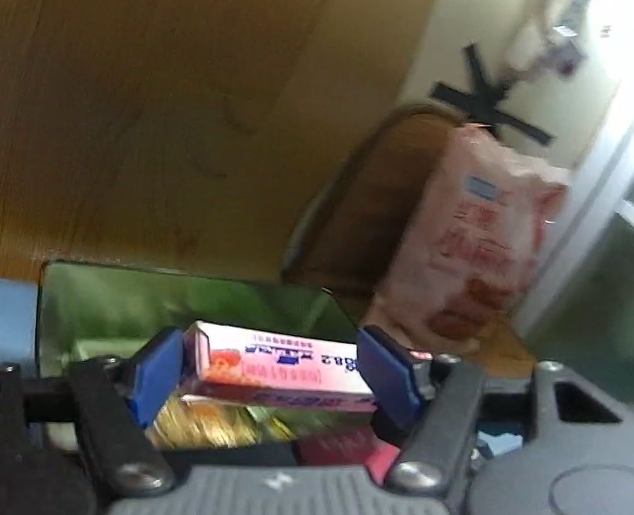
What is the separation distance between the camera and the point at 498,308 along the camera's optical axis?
0.48m

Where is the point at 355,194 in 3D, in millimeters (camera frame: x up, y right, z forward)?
(59, 37, 440)

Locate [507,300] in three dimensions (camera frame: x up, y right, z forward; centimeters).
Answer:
(-4.8, 20.7, 47.7)

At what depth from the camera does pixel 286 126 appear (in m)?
0.34

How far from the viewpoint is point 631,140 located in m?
0.54

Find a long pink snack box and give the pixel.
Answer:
(277, 364)

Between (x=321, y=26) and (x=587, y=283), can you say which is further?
(x=587, y=283)

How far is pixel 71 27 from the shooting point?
0.785ft

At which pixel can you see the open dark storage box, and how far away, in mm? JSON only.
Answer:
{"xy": [117, 298], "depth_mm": 257}

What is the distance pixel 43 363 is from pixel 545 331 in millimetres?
662

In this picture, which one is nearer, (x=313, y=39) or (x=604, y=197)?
(x=313, y=39)

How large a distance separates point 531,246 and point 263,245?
284 millimetres

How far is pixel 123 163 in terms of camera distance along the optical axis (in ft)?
1.06

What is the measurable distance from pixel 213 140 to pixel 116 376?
0.27 meters

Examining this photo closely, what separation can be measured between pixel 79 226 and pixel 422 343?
1.131 feet

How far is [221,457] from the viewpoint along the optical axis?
0.19 m

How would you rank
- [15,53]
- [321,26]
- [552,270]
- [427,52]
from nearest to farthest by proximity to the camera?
1. [15,53]
2. [321,26]
3. [427,52]
4. [552,270]

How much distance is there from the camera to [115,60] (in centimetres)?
26.5

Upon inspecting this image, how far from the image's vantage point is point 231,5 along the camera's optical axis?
266 millimetres
